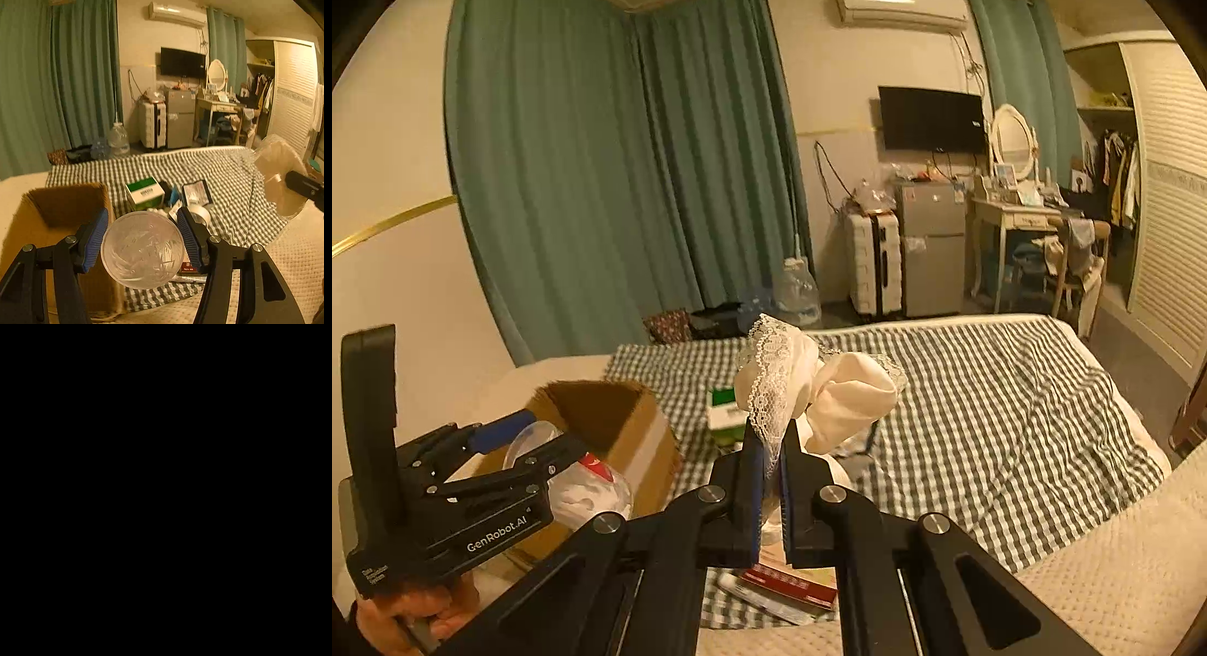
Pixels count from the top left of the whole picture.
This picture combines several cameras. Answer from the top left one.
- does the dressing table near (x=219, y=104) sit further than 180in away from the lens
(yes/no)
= no
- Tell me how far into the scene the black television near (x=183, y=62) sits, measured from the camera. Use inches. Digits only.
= 72.3
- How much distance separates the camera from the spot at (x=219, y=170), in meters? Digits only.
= 0.634
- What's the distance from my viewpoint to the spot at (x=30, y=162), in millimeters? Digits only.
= 897
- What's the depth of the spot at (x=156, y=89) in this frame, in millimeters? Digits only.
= 1964
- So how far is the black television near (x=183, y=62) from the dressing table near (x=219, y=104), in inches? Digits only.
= 30.6
